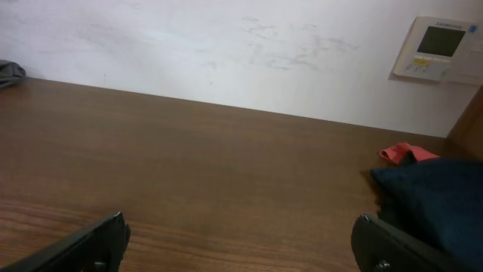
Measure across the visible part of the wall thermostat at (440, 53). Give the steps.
Real size ~ 12.7 cm
Edge pixels: (437, 80), (446, 19)
Size in the image = sqrt((446 - 437)**2 + (80 - 19)**2) = 62 px
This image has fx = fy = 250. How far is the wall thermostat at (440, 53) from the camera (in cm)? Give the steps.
Distance = focal length * real size / size in the image = 250 * 12.7 / 62 = 51.2 cm
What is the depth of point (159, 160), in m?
0.40
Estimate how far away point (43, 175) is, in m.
0.33
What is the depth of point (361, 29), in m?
0.52
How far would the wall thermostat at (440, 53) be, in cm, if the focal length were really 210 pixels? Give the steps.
Distance = focal length * real size / size in the image = 210 * 12.7 / 62 = 43.0 cm
